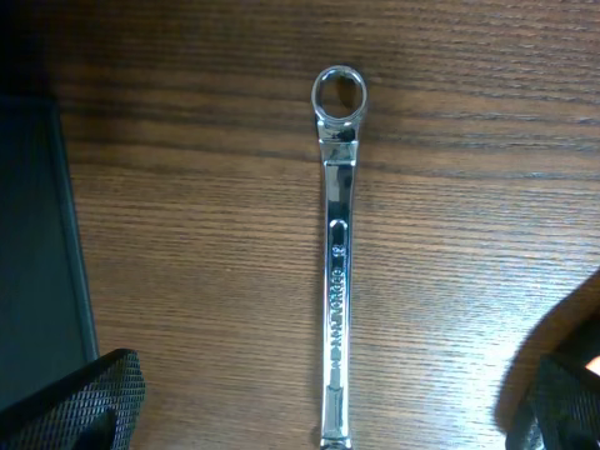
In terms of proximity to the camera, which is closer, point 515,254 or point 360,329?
point 515,254

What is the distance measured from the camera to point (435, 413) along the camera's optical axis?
16.7 centimetres

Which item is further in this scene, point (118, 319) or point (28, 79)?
point (118, 319)

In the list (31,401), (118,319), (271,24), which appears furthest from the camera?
(118,319)

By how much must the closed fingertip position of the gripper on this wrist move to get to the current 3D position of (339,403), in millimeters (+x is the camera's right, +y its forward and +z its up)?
(8, 76, -41)

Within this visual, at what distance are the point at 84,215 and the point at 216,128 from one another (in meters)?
0.067

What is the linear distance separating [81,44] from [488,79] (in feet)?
0.468

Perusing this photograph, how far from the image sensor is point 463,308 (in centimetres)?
15.3

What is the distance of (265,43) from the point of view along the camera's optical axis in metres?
0.139

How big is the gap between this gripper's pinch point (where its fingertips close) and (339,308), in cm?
6.3

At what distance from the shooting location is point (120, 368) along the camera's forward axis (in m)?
0.091

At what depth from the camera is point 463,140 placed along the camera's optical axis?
5.35 inches

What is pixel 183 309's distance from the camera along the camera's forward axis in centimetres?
17.4

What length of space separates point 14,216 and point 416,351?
0.506ft

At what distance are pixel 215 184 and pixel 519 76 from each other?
0.113 meters

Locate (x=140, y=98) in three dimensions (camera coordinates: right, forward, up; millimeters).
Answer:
(-57, 152, 46)

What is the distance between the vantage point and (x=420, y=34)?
130 millimetres

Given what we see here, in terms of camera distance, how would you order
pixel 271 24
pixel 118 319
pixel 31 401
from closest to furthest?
pixel 31 401 < pixel 271 24 < pixel 118 319

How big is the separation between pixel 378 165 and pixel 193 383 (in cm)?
12.5

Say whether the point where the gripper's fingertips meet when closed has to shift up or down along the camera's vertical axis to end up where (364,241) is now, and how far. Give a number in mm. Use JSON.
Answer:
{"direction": "up", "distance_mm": 28}

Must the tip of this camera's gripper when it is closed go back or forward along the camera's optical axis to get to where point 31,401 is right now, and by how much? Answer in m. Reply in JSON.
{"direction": "back", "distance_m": 0.023}

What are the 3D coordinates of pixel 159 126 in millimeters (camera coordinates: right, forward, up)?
(-51, 154, 36)

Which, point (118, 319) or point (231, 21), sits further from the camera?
point (118, 319)

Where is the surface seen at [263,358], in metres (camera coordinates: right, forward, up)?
(-0.015, 0.174, -0.056)

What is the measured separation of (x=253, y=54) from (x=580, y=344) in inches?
6.17

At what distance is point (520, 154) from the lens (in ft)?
0.439

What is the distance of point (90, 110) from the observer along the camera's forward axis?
157mm
